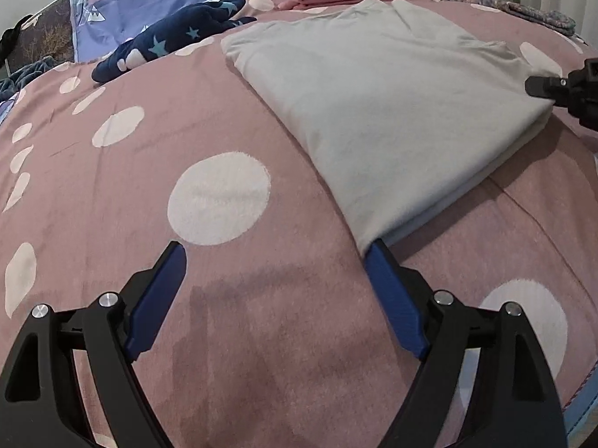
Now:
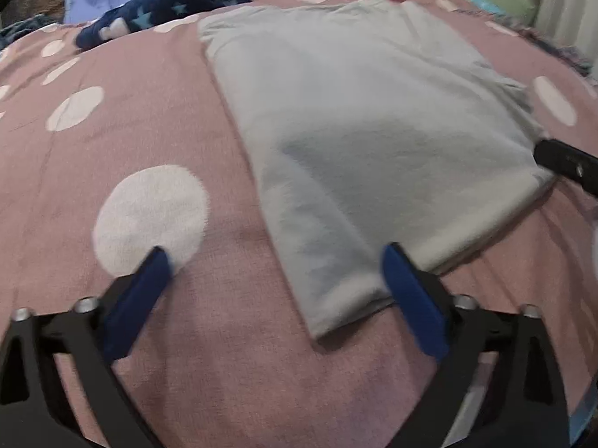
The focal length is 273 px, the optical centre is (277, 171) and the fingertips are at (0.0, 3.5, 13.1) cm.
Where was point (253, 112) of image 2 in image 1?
[291, 100]
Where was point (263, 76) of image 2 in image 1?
[291, 75]
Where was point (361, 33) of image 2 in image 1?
[361, 32]
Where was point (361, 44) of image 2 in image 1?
[363, 41]
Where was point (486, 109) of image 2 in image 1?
[477, 71]
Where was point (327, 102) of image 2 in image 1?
[346, 86]
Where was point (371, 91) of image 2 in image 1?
[379, 74]
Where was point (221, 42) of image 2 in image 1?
[248, 54]
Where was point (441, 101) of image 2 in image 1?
[438, 73]
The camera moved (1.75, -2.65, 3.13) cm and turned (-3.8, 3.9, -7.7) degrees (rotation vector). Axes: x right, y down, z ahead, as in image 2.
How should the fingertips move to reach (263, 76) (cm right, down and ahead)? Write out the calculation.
In image 1: (291, 75)
Lens distortion: too large to triangulate
Estimated depth ≈ 16.2 cm
Right of the camera ≈ -0.9 cm
Down from the camera ≈ -5.9 cm
From the fingertips = (right, down, depth) - fingertips = (-0.9, -5.9, 16.2) - (0.0, 3.5, 13.1) = (-0.9, -9.4, 3.1) cm
Would the fingertips close on that exact spot? no
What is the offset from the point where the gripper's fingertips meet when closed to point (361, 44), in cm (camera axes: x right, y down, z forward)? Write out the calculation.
In image 1: (363, 41)
Lens distortion: too large to triangulate
Estimated depth ≈ 20.8 cm
Right of the camera ≈ 7.2 cm
Down from the camera ≈ -10.9 cm
From the fingertips = (right, down, depth) - fingertips = (7.2, -10.9, 20.8) - (0.0, 3.5, 13.1) = (7.2, -14.4, 7.7) cm
Would the fingertips close on that exact spot? no
